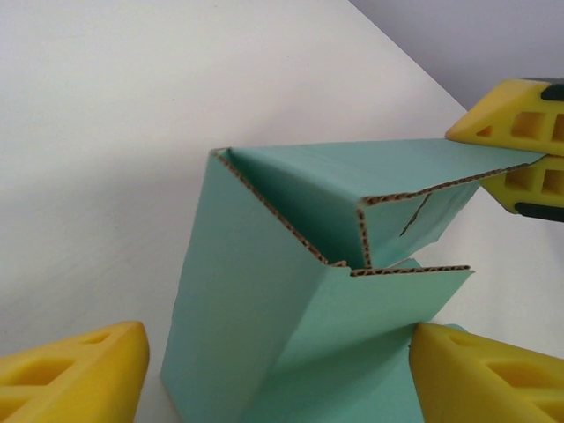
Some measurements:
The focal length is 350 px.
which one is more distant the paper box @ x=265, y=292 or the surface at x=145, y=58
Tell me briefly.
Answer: Looks like the surface at x=145, y=58.
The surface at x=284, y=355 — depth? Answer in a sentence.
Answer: The depth is 71 millimeters.
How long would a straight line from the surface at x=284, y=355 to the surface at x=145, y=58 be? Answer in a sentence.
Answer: That's roughly 234 millimeters.
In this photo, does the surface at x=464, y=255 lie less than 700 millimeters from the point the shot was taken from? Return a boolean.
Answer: true
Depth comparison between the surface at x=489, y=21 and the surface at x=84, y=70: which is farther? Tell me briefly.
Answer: the surface at x=489, y=21
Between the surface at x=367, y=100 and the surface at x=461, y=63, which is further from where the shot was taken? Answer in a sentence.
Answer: The surface at x=461, y=63 is the farther one.
